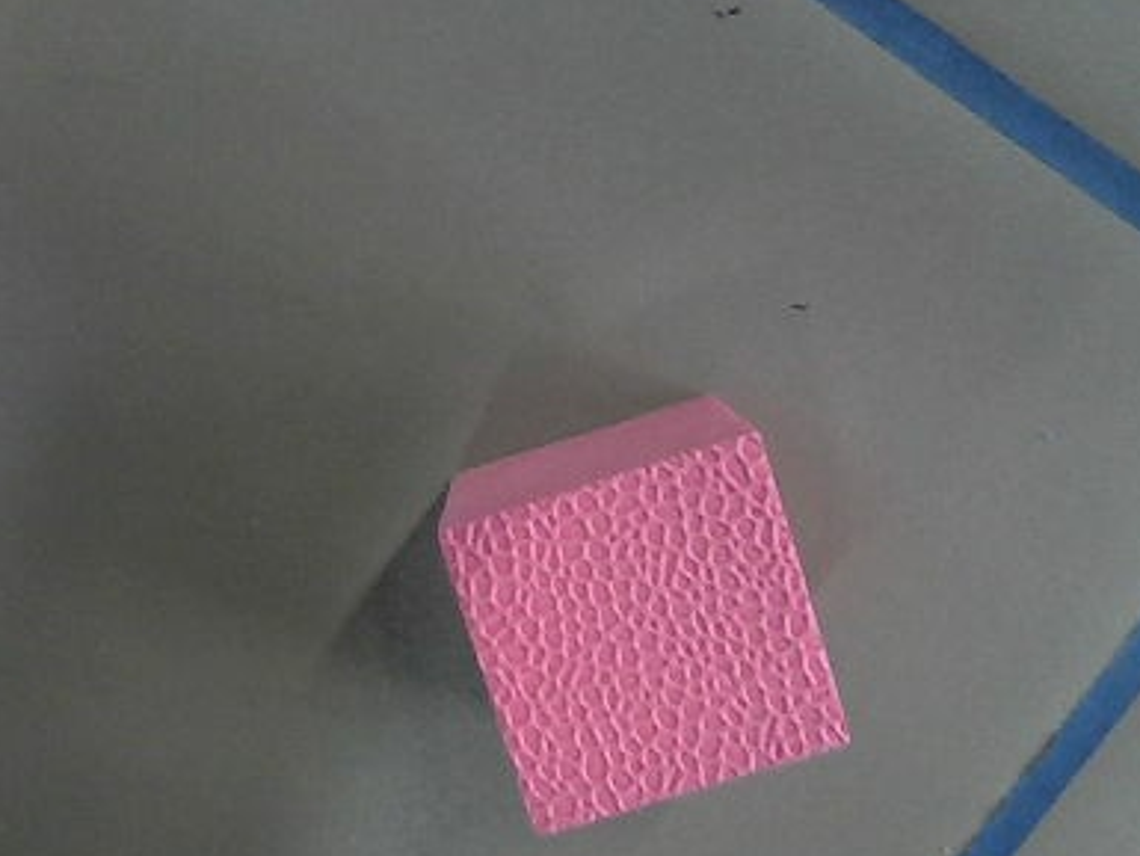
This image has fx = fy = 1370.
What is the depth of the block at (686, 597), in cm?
24.2
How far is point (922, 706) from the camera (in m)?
0.308
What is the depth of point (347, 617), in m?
0.307
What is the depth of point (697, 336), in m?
0.298
